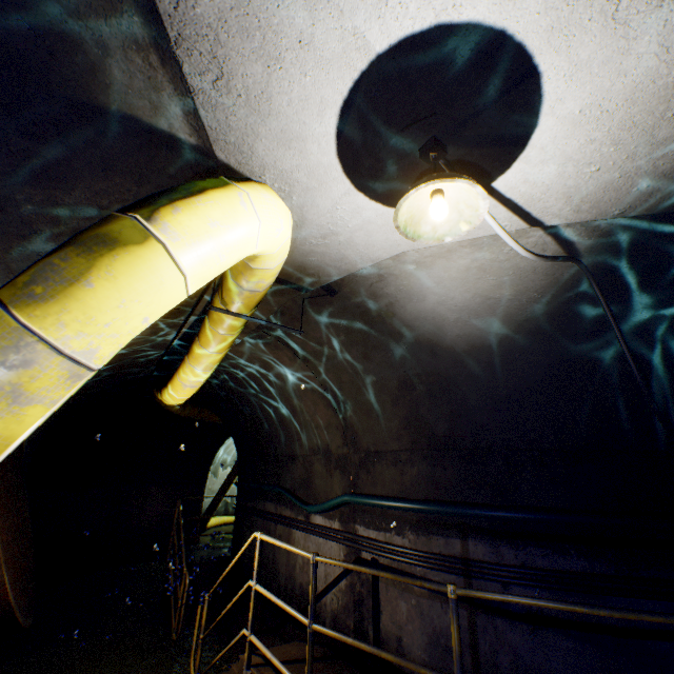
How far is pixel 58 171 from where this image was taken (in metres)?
1.97

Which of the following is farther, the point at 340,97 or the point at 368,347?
the point at 368,347

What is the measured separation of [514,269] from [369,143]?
1836 mm

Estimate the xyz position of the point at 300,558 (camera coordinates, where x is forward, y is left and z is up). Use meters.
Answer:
(5.71, 0.62, -3.76)

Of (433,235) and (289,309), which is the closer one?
(433,235)

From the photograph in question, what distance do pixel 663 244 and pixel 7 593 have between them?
7.32m

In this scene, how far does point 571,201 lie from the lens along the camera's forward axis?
2350mm

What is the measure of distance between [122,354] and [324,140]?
5.22m

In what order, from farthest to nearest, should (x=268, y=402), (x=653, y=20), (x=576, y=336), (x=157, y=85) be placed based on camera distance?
(x=268, y=402) > (x=576, y=336) > (x=157, y=85) > (x=653, y=20)

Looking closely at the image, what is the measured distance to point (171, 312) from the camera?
4367 millimetres

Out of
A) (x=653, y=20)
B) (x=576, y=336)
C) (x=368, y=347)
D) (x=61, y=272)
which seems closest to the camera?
(x=61, y=272)

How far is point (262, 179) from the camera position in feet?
7.41

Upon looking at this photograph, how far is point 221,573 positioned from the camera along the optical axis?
7.56 m

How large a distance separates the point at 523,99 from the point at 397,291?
194cm

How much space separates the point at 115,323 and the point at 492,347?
333 cm

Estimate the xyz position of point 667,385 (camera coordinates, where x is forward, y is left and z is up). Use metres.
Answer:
(3.25, -3.19, -0.47)

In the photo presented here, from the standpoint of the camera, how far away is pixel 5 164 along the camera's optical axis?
179 cm

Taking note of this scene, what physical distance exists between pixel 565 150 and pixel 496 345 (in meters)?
1.95

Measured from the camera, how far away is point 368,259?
3061mm

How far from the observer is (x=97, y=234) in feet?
4.02

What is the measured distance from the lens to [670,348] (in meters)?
3.17

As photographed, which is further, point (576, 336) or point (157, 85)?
point (576, 336)

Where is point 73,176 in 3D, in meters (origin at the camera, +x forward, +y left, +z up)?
(2.04, 1.60, 0.97)
